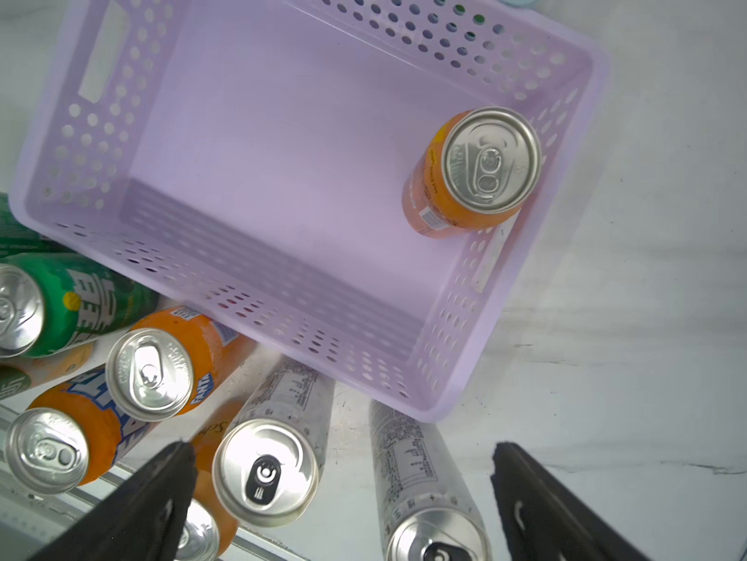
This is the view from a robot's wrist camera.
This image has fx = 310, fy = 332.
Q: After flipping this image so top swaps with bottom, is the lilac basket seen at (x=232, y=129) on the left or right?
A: left
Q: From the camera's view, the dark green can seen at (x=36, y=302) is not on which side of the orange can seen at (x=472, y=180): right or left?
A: right
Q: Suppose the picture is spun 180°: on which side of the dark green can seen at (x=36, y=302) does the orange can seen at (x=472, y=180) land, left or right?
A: left
